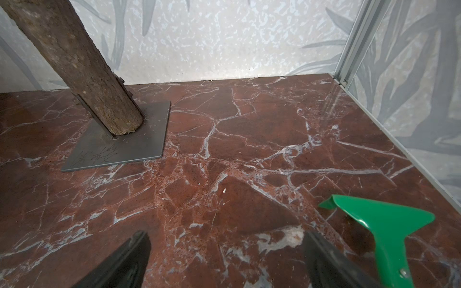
Measured against the claw, the tree trunk seen at (48,21) lies left.
The axial distance from the jaws to the tree trunk seen at (48,21) is 13 cm.
Looking through the wrist camera, the vertical separation between the gripper's forward line and the tree trunk seen at (48,21) is 12 cm up.
